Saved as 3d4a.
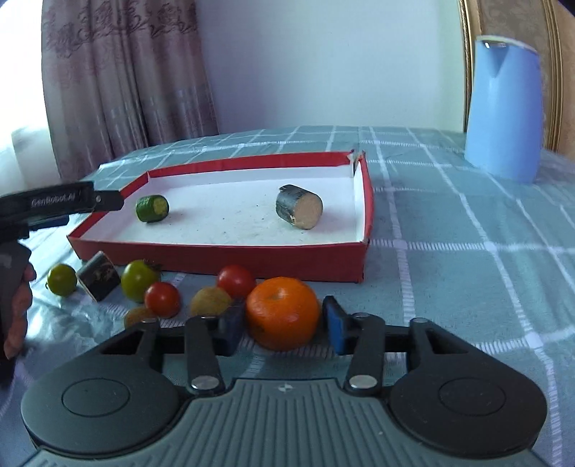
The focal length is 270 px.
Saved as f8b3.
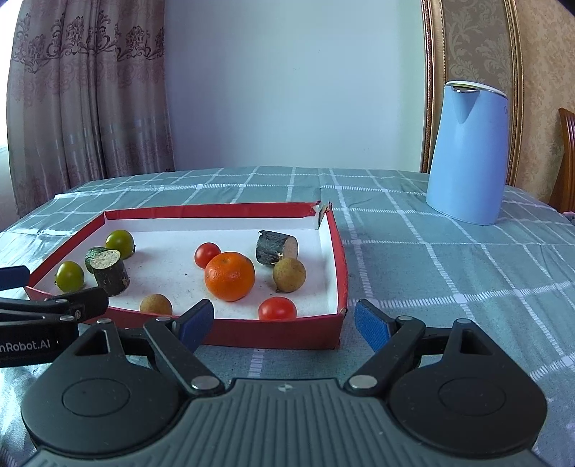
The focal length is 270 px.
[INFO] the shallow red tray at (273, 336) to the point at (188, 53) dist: 1.39 m.
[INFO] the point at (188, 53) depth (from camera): 1.02 m.
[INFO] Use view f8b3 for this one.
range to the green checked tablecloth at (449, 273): 0.25 m.
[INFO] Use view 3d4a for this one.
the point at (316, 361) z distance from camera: 0.14 m.
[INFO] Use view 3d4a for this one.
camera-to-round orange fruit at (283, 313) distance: 0.12 m.
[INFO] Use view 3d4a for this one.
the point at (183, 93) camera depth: 1.15 m.
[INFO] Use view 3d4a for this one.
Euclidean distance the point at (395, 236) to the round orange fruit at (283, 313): 0.15 m.
